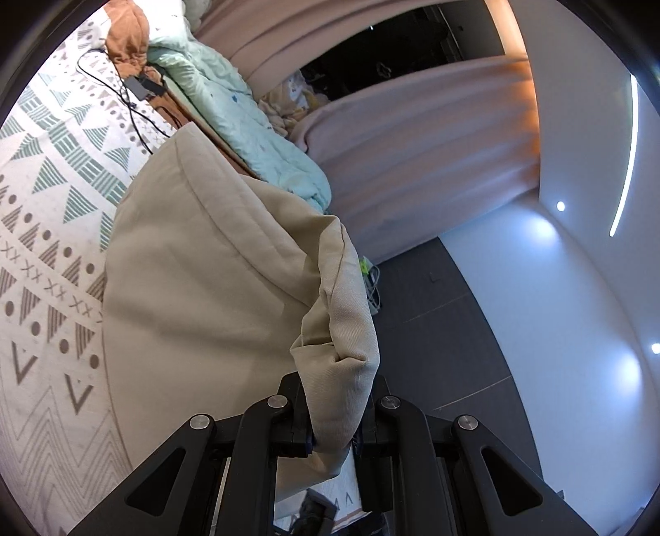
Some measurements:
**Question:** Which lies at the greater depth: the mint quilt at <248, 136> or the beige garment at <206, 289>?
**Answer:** mint quilt

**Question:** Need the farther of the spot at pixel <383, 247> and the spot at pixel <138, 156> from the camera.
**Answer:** spot at pixel <383, 247>

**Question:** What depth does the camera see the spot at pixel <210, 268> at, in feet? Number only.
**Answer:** 0.5

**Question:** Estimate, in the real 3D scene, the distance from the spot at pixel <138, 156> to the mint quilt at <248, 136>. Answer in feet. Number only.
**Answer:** 1.9

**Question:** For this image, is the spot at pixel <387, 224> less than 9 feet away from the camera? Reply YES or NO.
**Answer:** YES

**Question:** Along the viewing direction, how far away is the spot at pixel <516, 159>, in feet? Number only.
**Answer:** 4.7

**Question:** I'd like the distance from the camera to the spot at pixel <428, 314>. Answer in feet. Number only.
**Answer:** 6.0

